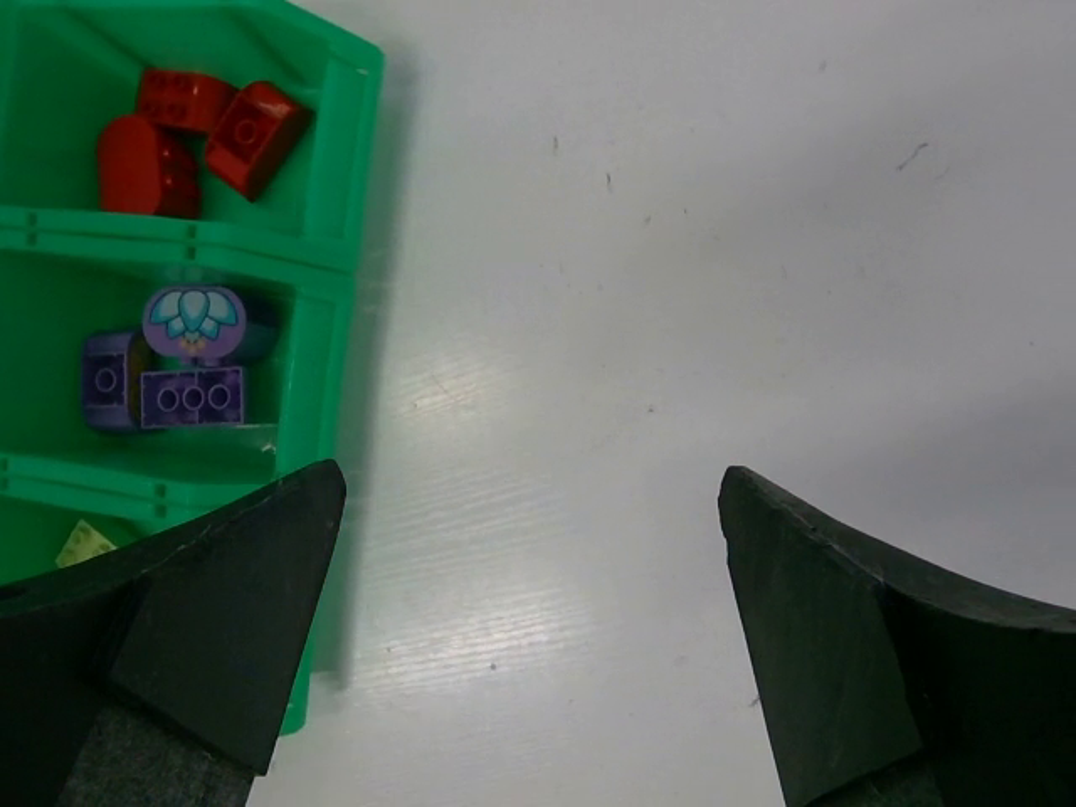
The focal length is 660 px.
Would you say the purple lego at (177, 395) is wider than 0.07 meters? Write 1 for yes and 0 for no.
0
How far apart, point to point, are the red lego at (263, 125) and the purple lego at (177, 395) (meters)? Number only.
0.156
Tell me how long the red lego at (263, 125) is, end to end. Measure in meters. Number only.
0.058
